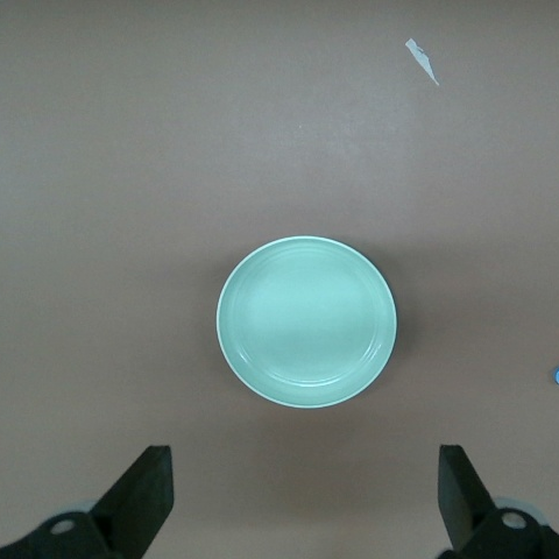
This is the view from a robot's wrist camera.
[INFO] axial distance tip to the mint-green plate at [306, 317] (mm): 354
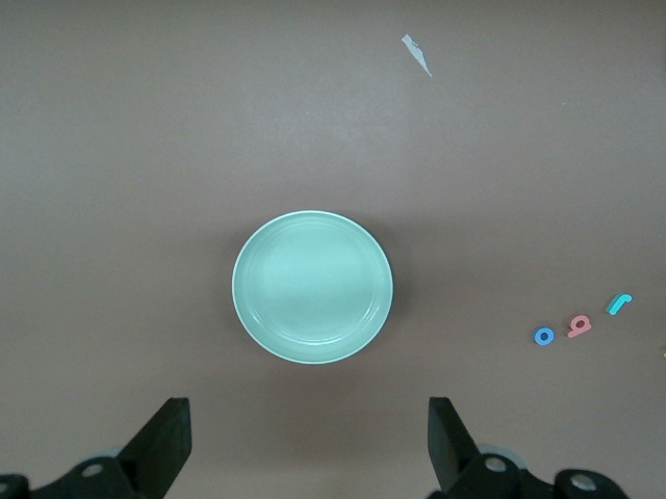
[INFO] axial distance tip to the mint-green plate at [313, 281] (mm): 353
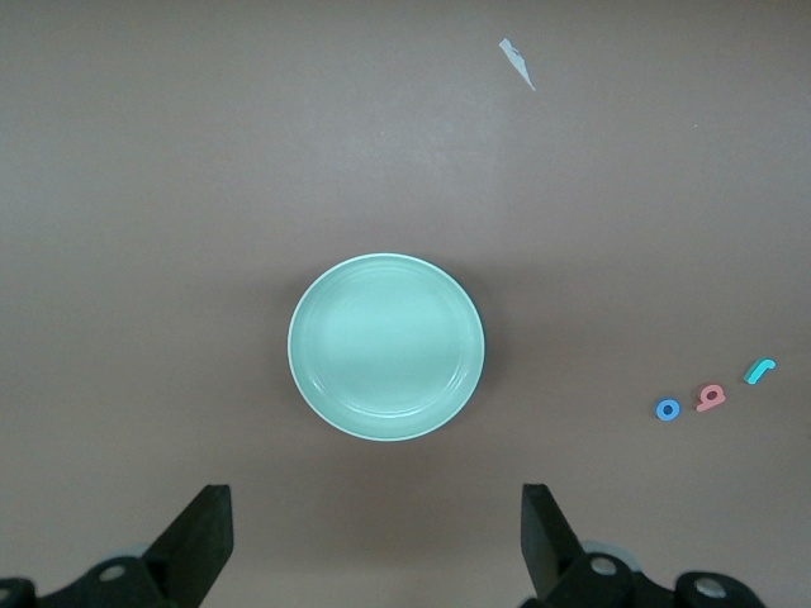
[INFO] axial distance tip to the mint-green plate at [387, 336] (mm): 351
